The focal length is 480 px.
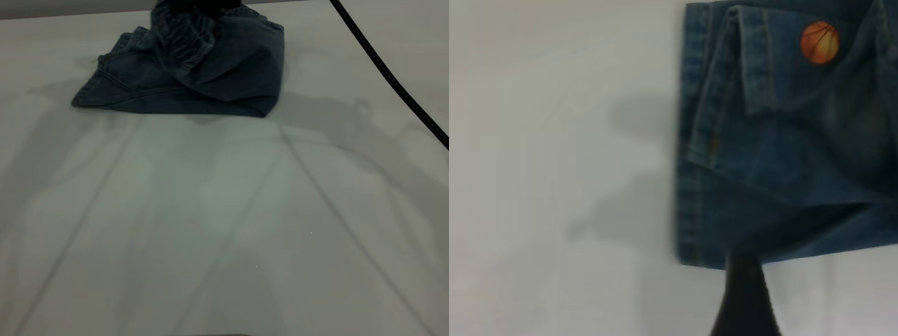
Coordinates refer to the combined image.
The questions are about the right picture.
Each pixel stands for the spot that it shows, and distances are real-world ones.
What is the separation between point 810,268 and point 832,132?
8.5cm

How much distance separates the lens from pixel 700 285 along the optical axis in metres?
0.299

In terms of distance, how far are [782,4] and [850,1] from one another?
0.138ft

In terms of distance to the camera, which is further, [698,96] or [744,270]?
[698,96]

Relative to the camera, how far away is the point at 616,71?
31.5 cm

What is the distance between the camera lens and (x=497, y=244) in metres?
0.310

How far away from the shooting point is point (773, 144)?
0.985ft

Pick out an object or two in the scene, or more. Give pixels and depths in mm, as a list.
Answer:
- leg hems (754,138): 301 mm

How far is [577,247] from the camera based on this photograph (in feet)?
1.004

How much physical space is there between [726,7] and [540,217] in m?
0.182

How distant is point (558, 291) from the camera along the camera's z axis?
0.303m

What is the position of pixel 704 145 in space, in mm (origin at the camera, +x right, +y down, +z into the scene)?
(20, -14, 305)

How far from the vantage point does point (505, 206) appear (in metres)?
0.312

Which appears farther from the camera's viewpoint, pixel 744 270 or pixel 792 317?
pixel 792 317

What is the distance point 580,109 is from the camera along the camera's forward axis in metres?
0.314

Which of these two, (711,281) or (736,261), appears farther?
(711,281)

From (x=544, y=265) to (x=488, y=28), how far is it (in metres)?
0.162

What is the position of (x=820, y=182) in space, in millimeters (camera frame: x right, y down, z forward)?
(90, 9, 296)
